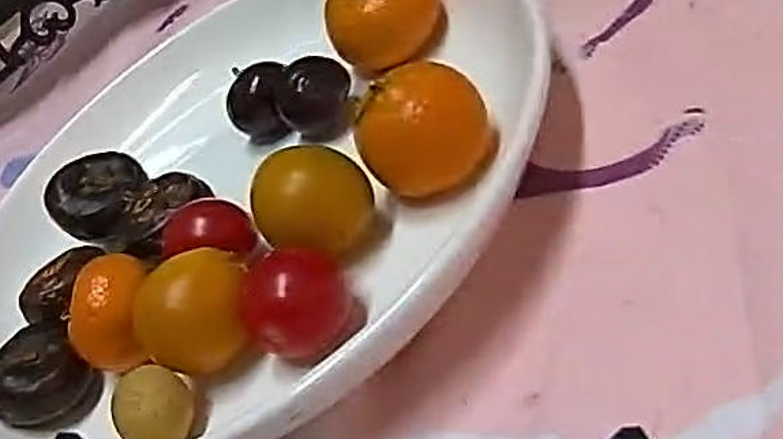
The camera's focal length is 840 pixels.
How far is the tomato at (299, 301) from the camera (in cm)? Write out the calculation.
Actual size ≈ 3.0 cm
Edges: (251, 335), (342, 273)
Size in the image = sqrt((342 - 251)^2 + (335 - 273)^2) = 110 px
Depth = focal length * actual size / size in the image = 840 * 3.0 / 110 = 22.9 cm
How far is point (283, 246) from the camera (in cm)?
24.7
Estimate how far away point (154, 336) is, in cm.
23.9
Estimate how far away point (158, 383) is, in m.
0.228
